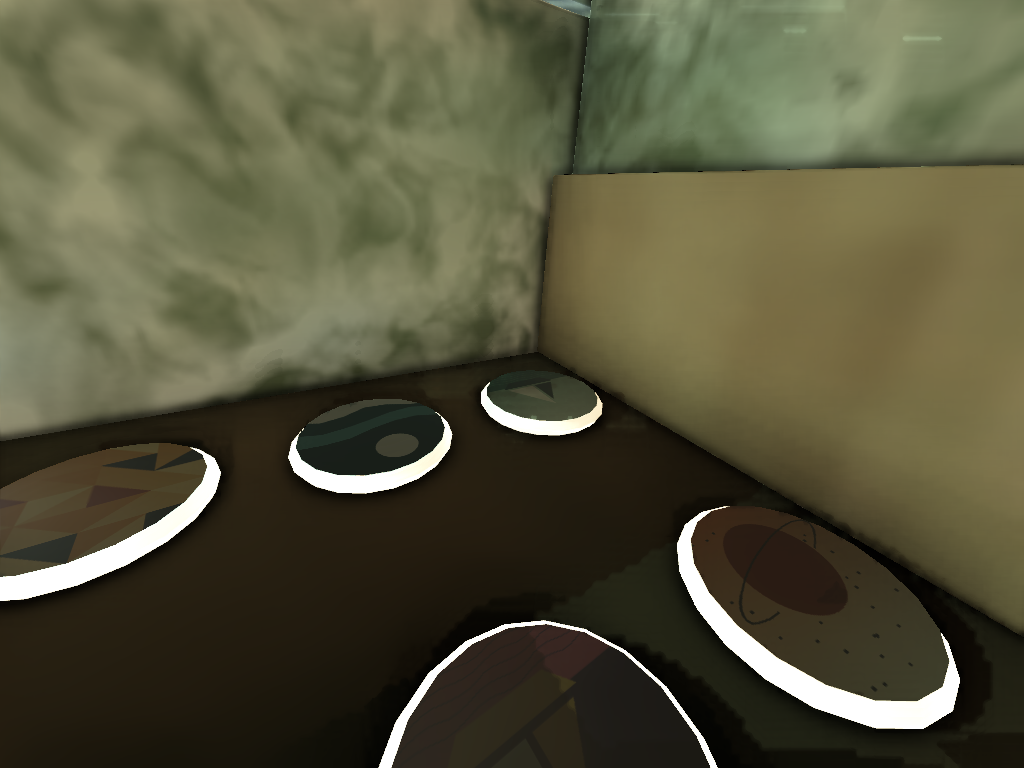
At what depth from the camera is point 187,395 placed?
6.36 inches

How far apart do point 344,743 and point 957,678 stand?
121 millimetres

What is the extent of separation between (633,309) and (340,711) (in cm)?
16.4

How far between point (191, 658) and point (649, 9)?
9.93 inches

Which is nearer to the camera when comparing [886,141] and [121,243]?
[886,141]

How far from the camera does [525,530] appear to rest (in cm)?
11.4

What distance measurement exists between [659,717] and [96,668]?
0.107 m

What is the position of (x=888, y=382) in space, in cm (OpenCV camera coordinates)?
(10.2, 0.0, 10.5)

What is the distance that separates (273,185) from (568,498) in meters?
0.160

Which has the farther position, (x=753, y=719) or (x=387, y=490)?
(x=387, y=490)

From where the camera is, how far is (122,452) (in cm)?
12.5

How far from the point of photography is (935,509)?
0.333ft

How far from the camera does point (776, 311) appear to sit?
0.125m

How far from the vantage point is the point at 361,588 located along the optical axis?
9.4cm

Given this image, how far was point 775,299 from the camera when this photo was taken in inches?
4.92

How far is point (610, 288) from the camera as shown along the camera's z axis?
0.185m

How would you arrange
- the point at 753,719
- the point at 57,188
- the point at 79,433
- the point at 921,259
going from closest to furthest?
the point at 753,719 < the point at 921,259 < the point at 57,188 < the point at 79,433

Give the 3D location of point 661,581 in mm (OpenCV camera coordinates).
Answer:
(39, 51, 101)

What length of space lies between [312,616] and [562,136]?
0.739ft

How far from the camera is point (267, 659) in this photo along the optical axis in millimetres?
79

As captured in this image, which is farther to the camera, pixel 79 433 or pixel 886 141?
pixel 79 433

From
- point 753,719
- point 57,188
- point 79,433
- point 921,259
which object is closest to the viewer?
point 753,719

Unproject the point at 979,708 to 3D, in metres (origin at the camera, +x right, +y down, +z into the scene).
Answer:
(0.094, 0.066, 0.078)
